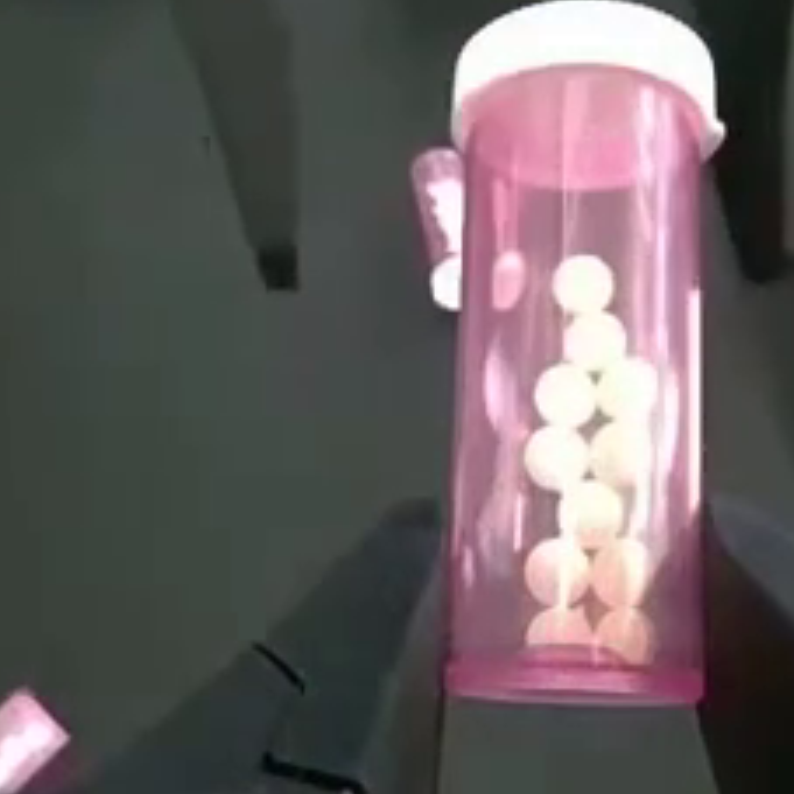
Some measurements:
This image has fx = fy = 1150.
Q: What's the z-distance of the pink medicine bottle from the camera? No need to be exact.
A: Approximately 0.10m
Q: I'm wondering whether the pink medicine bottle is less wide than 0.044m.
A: Yes
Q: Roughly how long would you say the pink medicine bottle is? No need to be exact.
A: Approximately 0.06m
